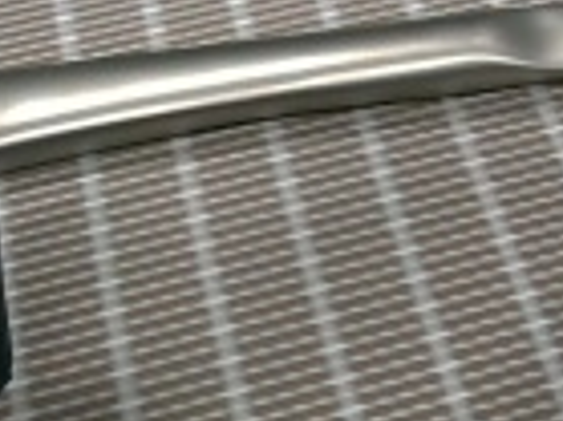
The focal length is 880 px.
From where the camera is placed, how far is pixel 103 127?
12.1cm

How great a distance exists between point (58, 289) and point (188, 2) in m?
0.048

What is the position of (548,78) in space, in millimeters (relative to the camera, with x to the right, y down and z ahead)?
(39, -19, 124)

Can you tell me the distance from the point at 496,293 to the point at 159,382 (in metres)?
0.044

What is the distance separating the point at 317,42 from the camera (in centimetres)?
12.4

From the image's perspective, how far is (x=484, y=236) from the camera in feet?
0.383

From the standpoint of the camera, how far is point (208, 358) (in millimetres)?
112

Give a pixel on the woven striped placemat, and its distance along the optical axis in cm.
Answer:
(394, 402), 10.8 cm

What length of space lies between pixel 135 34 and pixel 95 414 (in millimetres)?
56

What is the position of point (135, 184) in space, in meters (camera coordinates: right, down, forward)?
(-0.020, -0.004, 0.123)

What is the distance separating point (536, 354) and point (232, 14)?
0.067 m

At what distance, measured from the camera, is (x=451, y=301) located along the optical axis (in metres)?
0.113

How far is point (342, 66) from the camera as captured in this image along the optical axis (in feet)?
0.400

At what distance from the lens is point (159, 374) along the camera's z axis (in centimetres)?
11.2

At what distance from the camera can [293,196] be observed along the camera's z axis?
0.396ft
